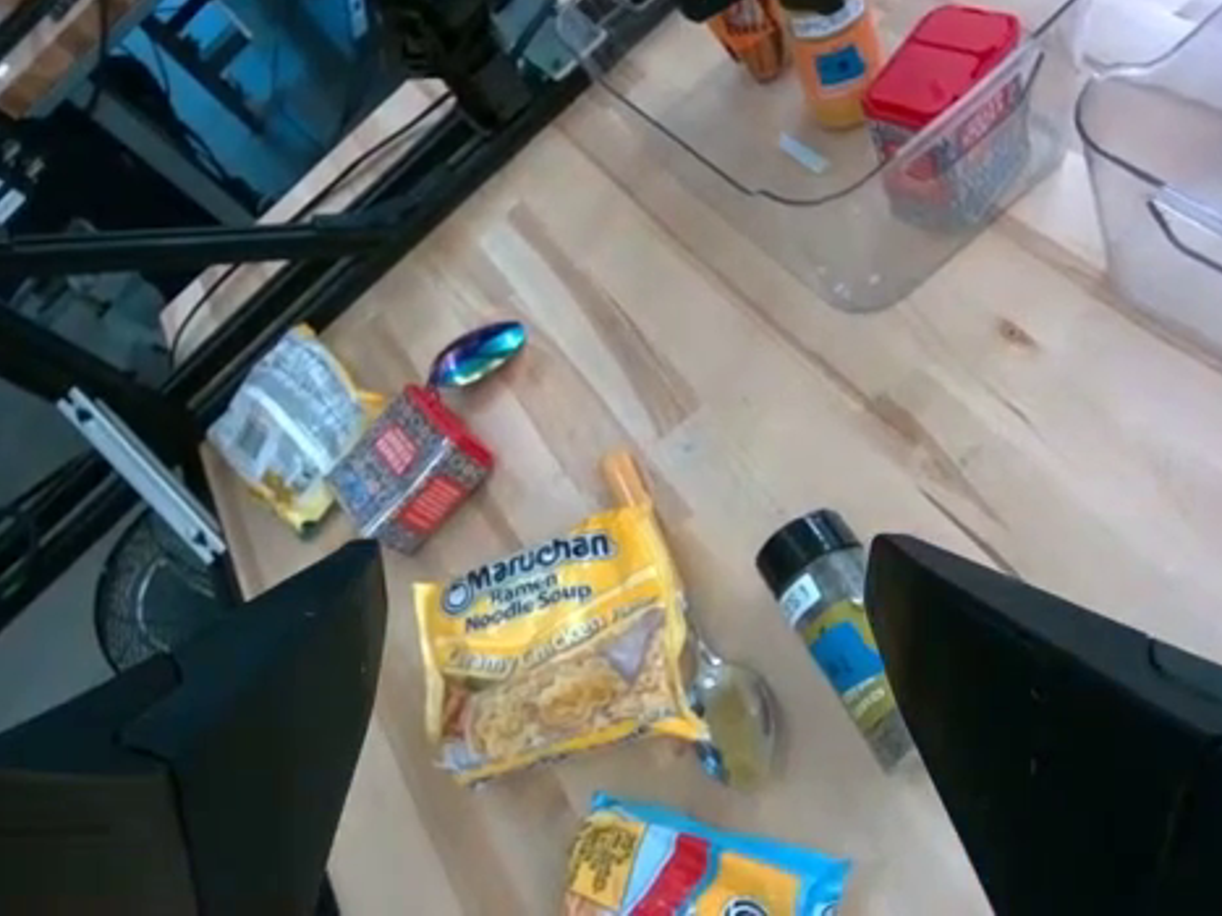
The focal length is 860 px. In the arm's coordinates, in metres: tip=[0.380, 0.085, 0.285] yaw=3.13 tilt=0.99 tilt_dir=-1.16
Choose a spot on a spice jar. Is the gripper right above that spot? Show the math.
Spice jar: at (812, 558)
Spot straight below the gripper: (995, 801)
Error right in the picture ~ -0.045 m
Error up in the picture ~ 0.093 m
Picture right, in the arm's axes = (cos(yaw), sin(yaw)) = (cos(3.13), sin(3.13)) = (-1.000, 0.012)
Picture up, in the arm's axes = (-sin(yaw), cos(yaw)) = (-0.012, -1.000)
Move = error right * picture right + error up * picture up = -0.045 * (-1.000, 0.012) + 0.093 * (-0.012, -1.000) = (0.044, -0.094) m
Target = tip + move = (0.380, 0.085) + (0.044, -0.094) = (0.424, -0.009) m
Distance to move = sqrt(0.044**2 + (-0.094)**2) = 0.104 m
Lined up (within 0.02 m)? 0.104 >= 0.02, so no
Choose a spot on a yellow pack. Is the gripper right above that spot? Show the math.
Yellow pack: at (556, 626)
Spot straight below the gripper: (995, 801)
Error right in the picture ~ -0.171 m
Error up in the picture ~ 0.083 m
Picture right, in the arm's axes = (cos(yaw), sin(yaw)) = (cos(3.13), sin(3.13)) = (-1.000, 0.012)
Picture up, in the arm's axes = (-sin(yaw), cos(yaw)) = (-0.012, -1.000)
Move = error right * picture right + error up * picture up = -0.171 * (-1.000, 0.012) + 0.083 * (-0.012, -1.000) = (0.170, -0.085) m
Target = tip + move = (0.380, 0.085) + (0.170, -0.085) = (0.550, 0.000) m
Distance to move = sqrt(0.170**2 + (-0.085)**2) = 0.190 m
Lined up (within 0.02 m)? 0.190 >= 0.02, so no
